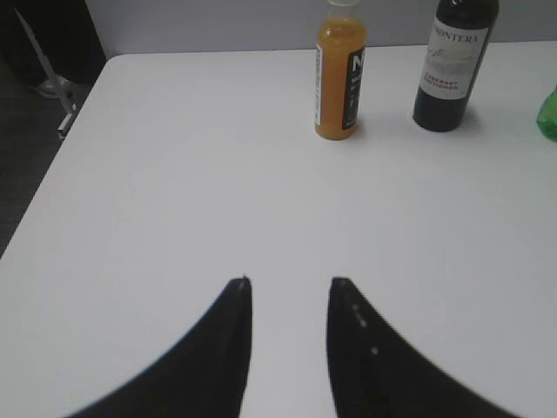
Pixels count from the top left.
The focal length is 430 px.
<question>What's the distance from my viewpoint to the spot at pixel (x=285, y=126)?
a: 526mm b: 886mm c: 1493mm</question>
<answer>a</answer>
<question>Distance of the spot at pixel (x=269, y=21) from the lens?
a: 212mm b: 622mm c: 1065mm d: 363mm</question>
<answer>b</answer>
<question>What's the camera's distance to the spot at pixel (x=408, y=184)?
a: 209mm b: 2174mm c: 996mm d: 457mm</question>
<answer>d</answer>
